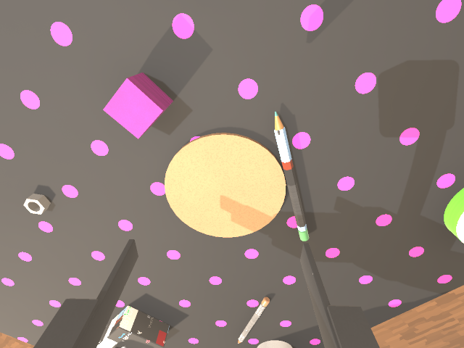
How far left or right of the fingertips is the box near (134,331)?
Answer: left: 10.6 cm
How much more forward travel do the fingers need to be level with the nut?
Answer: 8.3 cm
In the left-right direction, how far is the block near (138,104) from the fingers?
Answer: left: 5.3 cm
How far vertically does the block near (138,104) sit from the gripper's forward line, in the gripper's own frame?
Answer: up: 6.5 cm
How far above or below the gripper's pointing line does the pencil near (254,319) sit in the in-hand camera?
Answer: down: 19.1 cm
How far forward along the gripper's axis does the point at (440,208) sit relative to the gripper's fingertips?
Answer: 8.2 cm
